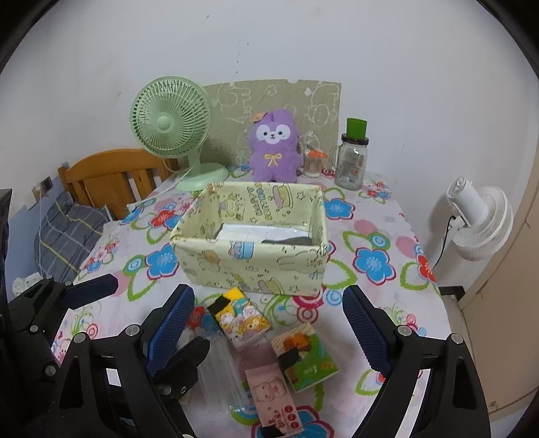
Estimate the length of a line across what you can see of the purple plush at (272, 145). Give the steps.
Real span: about 13.2 cm
Opposite edges: (249, 146), (298, 145)
Span in the image = sqrt((298 - 249)^2 + (146 - 145)^2) = 49 px
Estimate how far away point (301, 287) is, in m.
0.259
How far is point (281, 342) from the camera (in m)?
0.206
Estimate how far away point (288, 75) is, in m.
0.468
